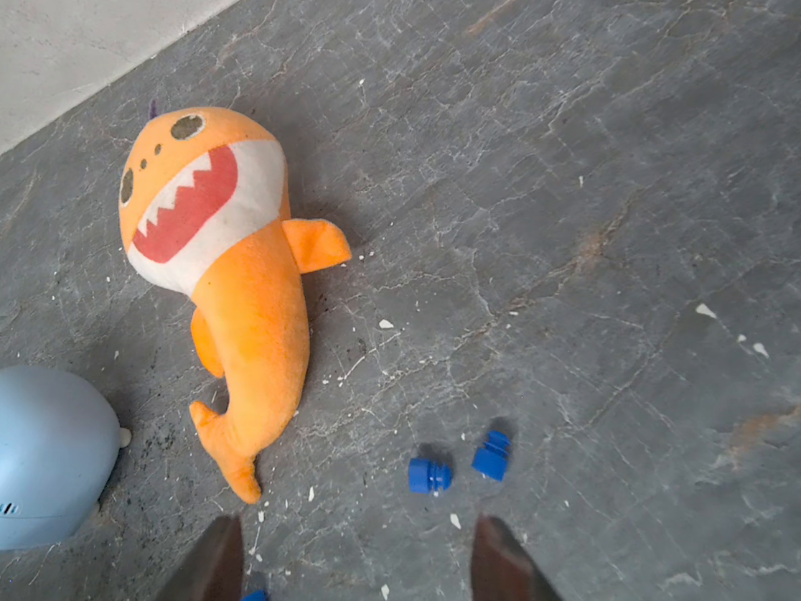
Determine which is closer to the fingertips between the blue stopper seen at (489, 460) and the orange shark plush toy.
the blue stopper
